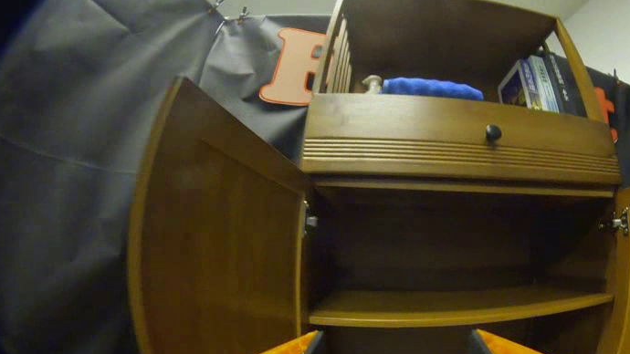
1. closer to camera: the small dark knob at x=492, y=131 or point x=301, y=10?
The small dark knob at x=492, y=131
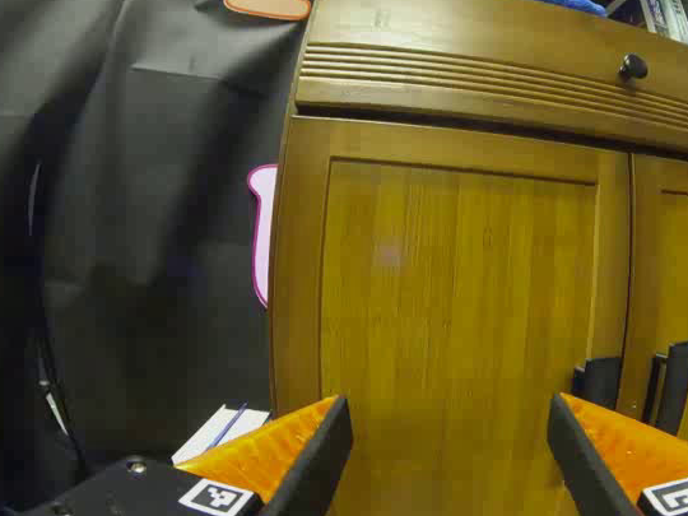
2. closer to camera: point x=461, y=199 or point x=170, y=255?
Point x=461, y=199
